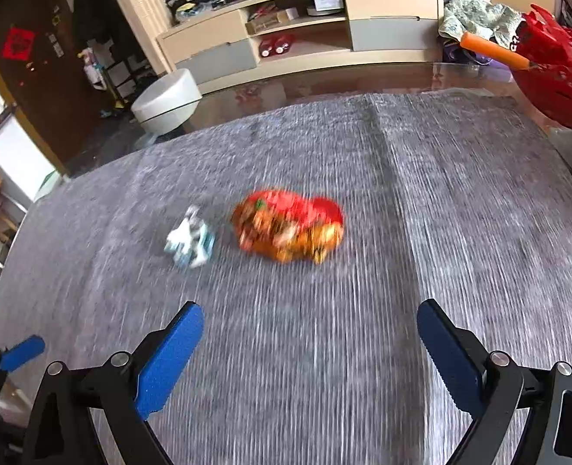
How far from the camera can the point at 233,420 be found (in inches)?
5.24

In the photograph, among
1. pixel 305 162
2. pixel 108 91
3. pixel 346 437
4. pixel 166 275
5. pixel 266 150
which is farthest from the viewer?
pixel 108 91

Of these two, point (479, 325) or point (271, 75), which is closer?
point (479, 325)

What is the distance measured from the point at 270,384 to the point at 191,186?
8.01 inches

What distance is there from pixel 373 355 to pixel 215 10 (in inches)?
62.12

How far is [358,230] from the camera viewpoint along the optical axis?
0.184 m

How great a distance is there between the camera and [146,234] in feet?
0.800

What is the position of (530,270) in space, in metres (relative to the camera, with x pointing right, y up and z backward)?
(0.169, -0.027, -0.126)

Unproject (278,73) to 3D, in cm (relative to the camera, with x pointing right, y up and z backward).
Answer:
(-5.5, 84.9, -125.6)

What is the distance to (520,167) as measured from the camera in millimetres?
169

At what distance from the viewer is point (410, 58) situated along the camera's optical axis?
1047mm

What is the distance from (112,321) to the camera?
198 mm

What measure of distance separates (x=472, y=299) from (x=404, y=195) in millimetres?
93

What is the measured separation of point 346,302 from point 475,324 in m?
0.084

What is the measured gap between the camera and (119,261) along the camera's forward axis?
0.770 ft

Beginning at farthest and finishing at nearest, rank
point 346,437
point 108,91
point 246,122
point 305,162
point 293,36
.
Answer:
1. point 108,91
2. point 293,36
3. point 246,122
4. point 305,162
5. point 346,437

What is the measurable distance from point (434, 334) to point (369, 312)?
67 millimetres

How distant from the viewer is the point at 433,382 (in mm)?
114

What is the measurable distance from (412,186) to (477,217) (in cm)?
5.8

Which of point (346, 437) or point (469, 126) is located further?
point (469, 126)

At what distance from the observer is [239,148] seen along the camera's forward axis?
0.905ft

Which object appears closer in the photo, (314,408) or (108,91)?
(314,408)

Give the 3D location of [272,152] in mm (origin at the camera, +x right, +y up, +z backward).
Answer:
(-14, 78, -256)
